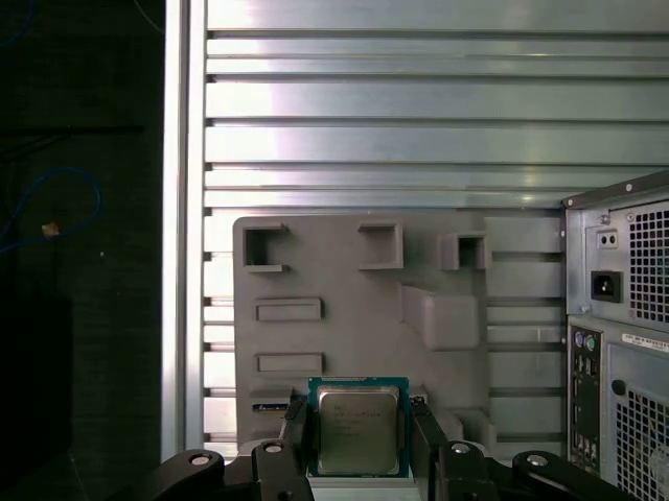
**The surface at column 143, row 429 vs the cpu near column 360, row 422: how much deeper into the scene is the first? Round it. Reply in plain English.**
About 1.05 meters.

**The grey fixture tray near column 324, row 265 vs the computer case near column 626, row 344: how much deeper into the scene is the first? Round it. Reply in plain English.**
About 0.08 meters.

